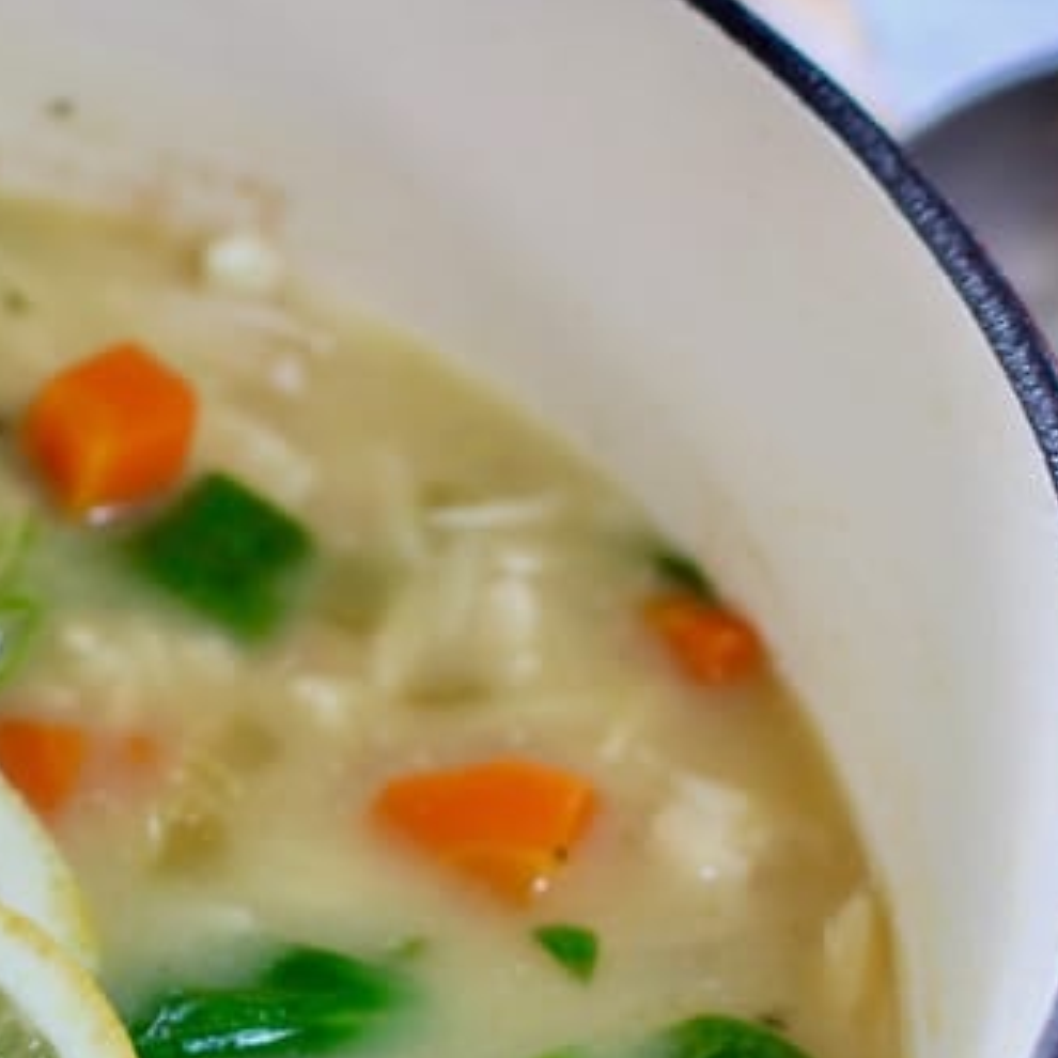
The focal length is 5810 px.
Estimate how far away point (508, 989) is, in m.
0.45
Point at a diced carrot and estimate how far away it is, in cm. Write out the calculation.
Location: (492, 819)
Endpoints: (373, 809), (588, 828)
Span in the image = √((588 − 373)² + (828 − 809)²) = 216 px
True span ≈ 1.7 cm
Depth = focal length × true span / span in the image = 5810 × 1.7 / 216 = 45.7 cm
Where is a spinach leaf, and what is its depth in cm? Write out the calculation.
Location: (270, 1011)
Endpoints: (133, 1037), (408, 985)
Span in the image = √((408 − 133)² + (1037 − 985)²) = 280 px
True span ≈ 2.1 cm
Depth = focal length × true span / span in the image = 5810 × 2.1 / 280 = 43.6 cm
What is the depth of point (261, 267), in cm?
50.7
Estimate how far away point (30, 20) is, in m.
0.50
